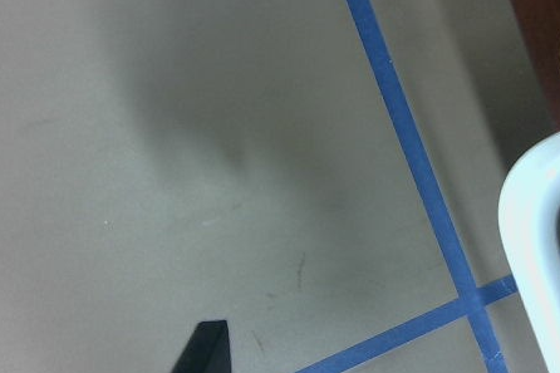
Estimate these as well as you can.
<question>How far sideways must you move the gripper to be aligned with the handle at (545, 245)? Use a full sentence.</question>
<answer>The left-right offset of the handle at (545, 245) with respect to the end effector is 26 mm to the right.</answer>
